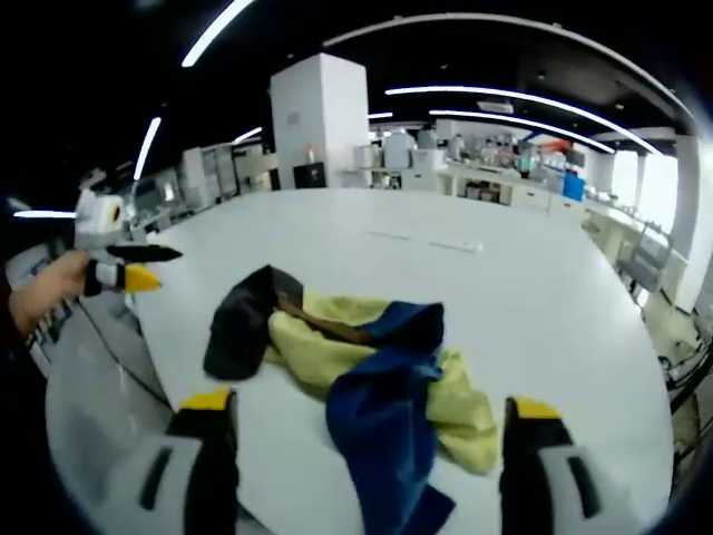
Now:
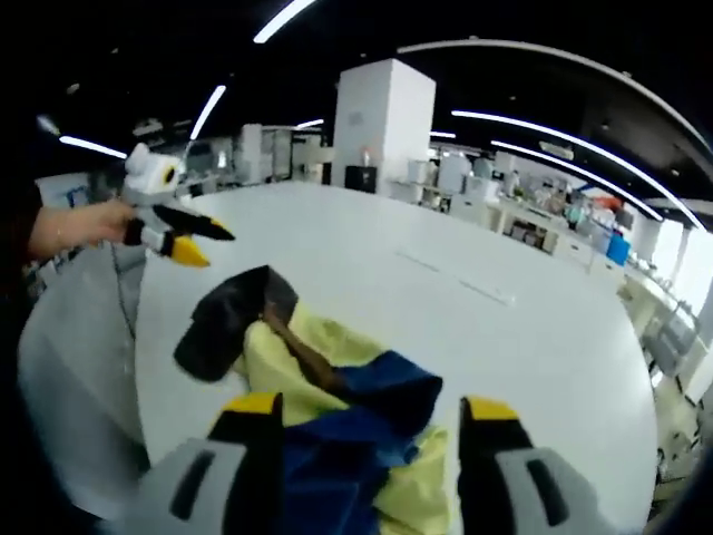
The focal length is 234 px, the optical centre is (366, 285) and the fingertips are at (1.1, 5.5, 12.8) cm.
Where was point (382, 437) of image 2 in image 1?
[412, 358]
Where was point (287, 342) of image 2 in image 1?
[308, 321]
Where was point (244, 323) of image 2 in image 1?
[264, 318]
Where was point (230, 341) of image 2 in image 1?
[256, 337]
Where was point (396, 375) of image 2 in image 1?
[405, 314]
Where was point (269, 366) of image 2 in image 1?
[302, 341]
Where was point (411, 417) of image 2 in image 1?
[431, 337]
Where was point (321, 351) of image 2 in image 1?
[338, 320]
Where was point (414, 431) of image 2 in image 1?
[434, 347]
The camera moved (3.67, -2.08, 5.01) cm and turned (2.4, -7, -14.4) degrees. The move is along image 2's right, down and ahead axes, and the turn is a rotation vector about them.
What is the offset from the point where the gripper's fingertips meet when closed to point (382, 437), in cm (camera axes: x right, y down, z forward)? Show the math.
Match in image 1: (412, 358)
Lens distortion: too large to triangulate
Depth by eye ≈ 14.2 cm
Right of the camera ≈ 1.1 cm
Down from the camera ≈ 10.8 cm
From the fingertips = (right, down, depth) − fingertips = (1.1, 10.8, 14.2) − (1.1, 5.5, 12.8) = (0.0, 5.3, 1.4) cm
Would closing now pinch that exact spot? no
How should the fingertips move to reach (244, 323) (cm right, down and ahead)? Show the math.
Match in image 1: (264, 318)
Lens distortion: too large to triangulate
Depth by eye ≈ 23.8 cm
Right of the camera ≈ -13.9 cm
Down from the camera ≈ 4.3 cm
From the fingertips = (right, down, depth) − fingertips = (-13.9, 4.3, 23.8) − (1.1, 5.5, 12.8) = (-15.0, -1.2, 11.0) cm
Would closing now pinch that exact spot? no
